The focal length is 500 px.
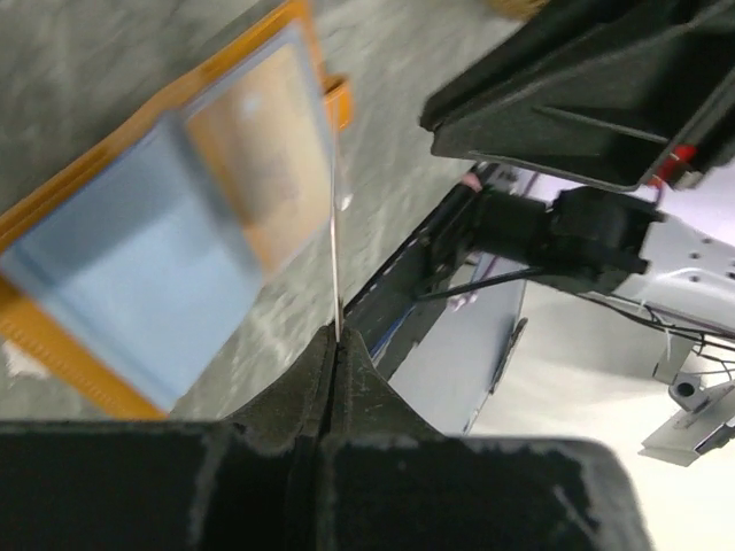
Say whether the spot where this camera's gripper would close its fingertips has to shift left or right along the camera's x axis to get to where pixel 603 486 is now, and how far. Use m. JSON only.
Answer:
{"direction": "right", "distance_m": 0.023}

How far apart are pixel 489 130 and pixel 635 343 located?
40.24 inches

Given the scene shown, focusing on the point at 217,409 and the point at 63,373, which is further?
the point at 217,409

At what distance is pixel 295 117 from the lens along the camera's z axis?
205 millimetres

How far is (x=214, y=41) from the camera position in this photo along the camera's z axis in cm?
17.6

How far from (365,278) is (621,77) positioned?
0.209m

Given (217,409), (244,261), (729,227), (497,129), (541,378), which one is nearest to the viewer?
(497,129)

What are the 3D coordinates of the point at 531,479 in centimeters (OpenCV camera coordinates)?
(1.1, 1.3, 3.2)

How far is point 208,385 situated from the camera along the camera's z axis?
0.760 feet

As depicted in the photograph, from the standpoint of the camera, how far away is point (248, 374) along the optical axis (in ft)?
0.842

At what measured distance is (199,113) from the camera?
0.169 meters

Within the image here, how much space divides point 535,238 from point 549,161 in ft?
0.871

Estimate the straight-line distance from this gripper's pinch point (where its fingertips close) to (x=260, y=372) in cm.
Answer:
13.2

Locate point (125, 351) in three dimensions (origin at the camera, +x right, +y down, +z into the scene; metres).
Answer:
(-0.085, 0.027, 0.172)

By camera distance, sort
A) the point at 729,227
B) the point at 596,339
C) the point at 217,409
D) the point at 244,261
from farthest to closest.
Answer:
the point at 596,339 > the point at 729,227 > the point at 217,409 > the point at 244,261

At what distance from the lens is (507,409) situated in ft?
4.270

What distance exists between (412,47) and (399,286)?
0.568ft

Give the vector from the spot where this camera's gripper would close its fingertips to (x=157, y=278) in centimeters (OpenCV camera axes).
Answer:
(-6.7, -1.7, 2.7)

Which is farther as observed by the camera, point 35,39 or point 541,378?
point 541,378

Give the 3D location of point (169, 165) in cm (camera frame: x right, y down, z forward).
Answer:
(-6.7, -3.7, 16.7)

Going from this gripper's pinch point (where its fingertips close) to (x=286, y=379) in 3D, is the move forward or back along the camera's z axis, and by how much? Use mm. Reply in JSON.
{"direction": "back", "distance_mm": 50}

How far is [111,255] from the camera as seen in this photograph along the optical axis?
0.157 meters

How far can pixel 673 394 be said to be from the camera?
84.3cm

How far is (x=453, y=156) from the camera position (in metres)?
0.178

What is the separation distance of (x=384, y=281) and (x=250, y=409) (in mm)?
282

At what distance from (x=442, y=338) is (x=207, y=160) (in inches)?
15.98

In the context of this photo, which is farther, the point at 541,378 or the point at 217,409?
the point at 541,378
